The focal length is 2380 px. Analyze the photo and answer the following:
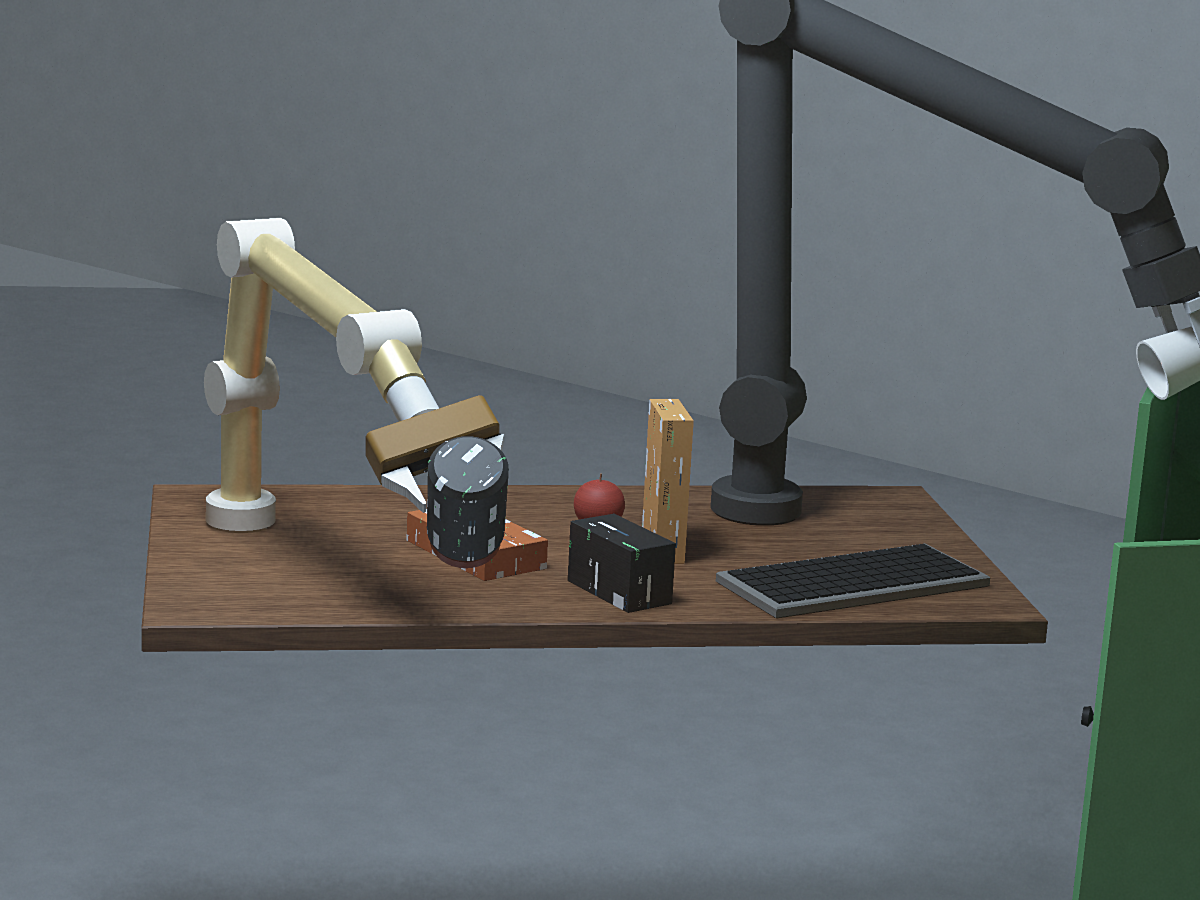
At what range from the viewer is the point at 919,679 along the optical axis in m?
4.451

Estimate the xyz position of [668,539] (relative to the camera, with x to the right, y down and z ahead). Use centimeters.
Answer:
(8.1, 10.6, 282.8)

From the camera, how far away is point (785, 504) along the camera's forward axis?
299.7cm

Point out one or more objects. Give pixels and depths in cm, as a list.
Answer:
- jar (466, 501): 236.2 cm

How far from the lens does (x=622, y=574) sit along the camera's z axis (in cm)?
266.6

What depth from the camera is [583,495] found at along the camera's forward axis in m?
2.930

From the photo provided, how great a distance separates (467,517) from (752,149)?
2.439ft

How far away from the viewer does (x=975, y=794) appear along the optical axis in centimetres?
396.3

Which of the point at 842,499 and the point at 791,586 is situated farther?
the point at 842,499

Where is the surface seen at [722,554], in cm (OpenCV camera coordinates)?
(14.8, 12.7, 288.1)

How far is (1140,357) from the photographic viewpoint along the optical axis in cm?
283.6

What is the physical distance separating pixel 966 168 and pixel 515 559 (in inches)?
120.18

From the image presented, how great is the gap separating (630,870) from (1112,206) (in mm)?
1378

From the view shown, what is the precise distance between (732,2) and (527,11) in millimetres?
3480

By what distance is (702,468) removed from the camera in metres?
5.701

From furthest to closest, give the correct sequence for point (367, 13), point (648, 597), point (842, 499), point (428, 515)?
point (367, 13)
point (842, 499)
point (648, 597)
point (428, 515)

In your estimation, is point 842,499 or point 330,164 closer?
point 842,499

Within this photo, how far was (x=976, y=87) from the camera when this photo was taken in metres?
2.802
